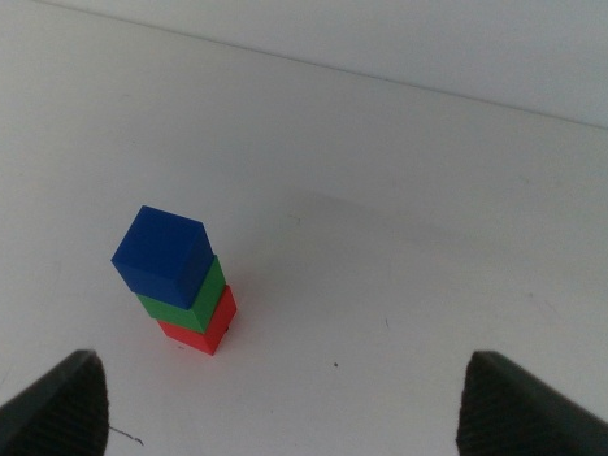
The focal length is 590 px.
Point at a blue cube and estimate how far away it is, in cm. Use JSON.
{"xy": [163, 259], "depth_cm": 40.9}
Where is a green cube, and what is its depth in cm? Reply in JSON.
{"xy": [191, 318], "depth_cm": 45.6}
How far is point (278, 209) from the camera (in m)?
0.595
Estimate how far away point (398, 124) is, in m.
0.645
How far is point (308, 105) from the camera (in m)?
0.672
